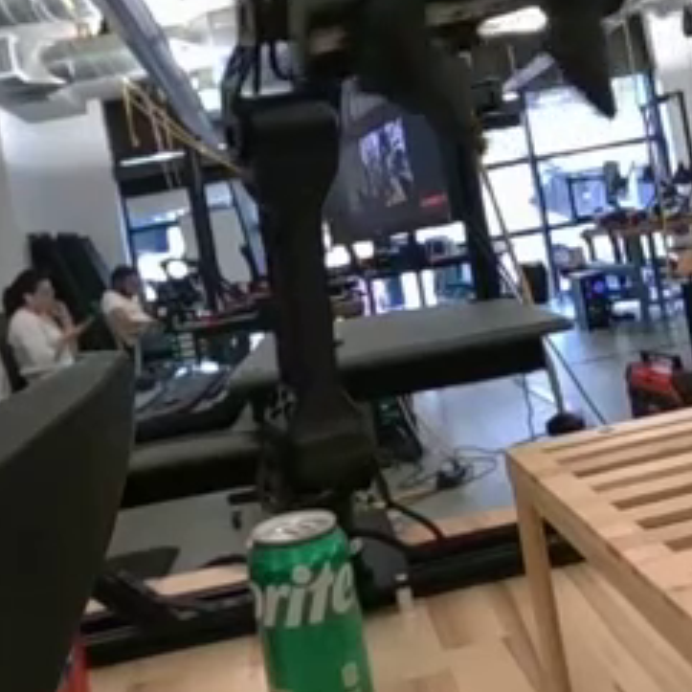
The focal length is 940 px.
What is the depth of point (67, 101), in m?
5.451
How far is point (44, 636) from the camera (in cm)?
8.4
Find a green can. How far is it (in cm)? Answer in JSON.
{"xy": [311, 636], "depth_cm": 55.9}
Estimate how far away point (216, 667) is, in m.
0.692
